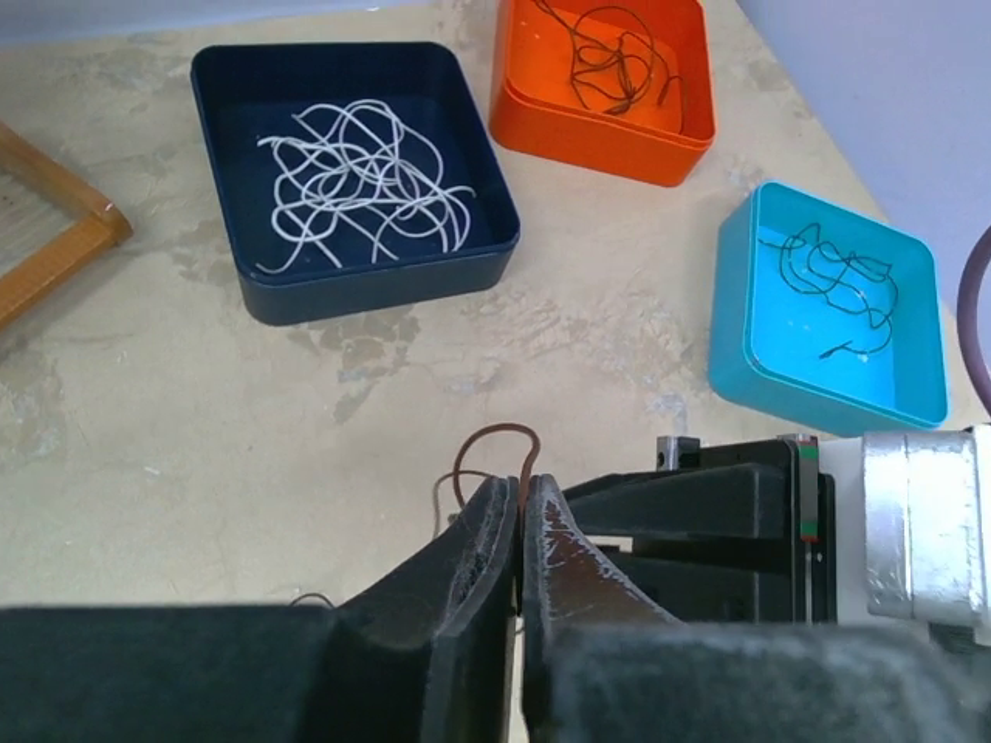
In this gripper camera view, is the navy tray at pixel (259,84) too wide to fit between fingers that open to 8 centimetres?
Yes.

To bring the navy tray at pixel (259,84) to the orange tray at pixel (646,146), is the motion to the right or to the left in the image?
right

